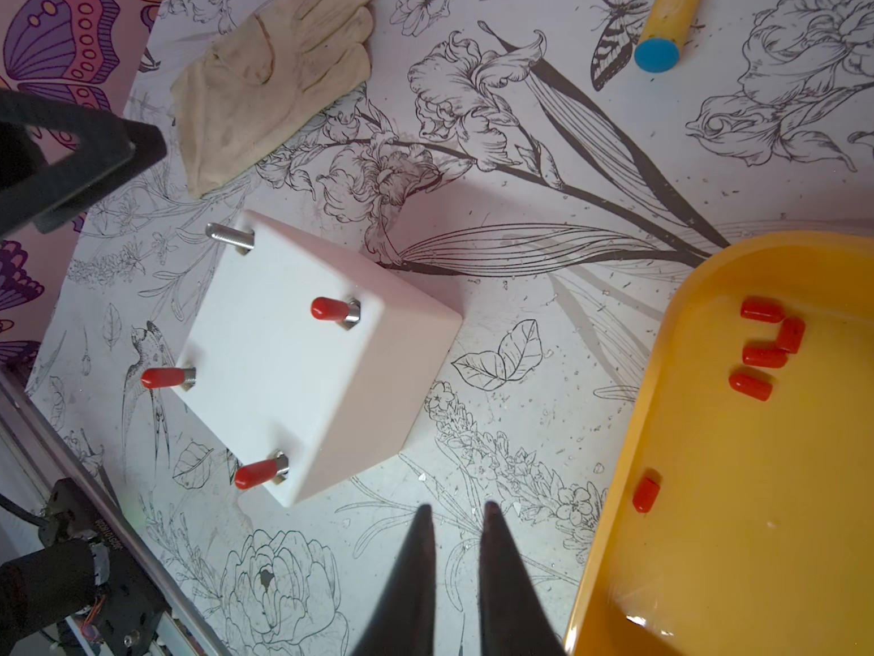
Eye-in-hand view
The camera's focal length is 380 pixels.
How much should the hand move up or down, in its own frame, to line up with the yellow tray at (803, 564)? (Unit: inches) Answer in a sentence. The up/down move of the end effector in its own frame that lines it up with the yellow tray at (803, 564) is 4.2 inches down.
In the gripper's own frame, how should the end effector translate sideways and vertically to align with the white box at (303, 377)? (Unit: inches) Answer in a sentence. The alignment correction needed for the white box at (303, 377) in gripper coordinates is 2.9 inches to the left and 0.9 inches down.
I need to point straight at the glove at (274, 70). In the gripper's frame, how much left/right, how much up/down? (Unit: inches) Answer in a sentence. The sideways and vertical offset from the gripper's axis to the glove at (274, 70) is 6.8 inches to the left and 4.5 inches up.
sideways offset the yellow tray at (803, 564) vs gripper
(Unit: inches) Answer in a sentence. For the fingers to line up with the yellow tray at (803, 564), the hand should shift 6.9 inches to the right.
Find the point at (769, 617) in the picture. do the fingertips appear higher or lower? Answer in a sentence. The fingertips are higher in the picture.
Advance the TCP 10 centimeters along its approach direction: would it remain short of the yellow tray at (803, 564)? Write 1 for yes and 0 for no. 0
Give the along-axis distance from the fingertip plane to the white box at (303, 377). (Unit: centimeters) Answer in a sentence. Moving straight along its axis, the tool tip reaches the level of the white box at (303, 377) after 8.9 centimeters.
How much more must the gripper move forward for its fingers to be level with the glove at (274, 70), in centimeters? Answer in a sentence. Moving straight along its axis, the tool tip reaches the level of the glove at (274, 70) after 35.4 centimeters.
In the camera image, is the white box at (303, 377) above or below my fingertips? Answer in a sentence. In the camera image, the white box at (303, 377) is above the fingertips.
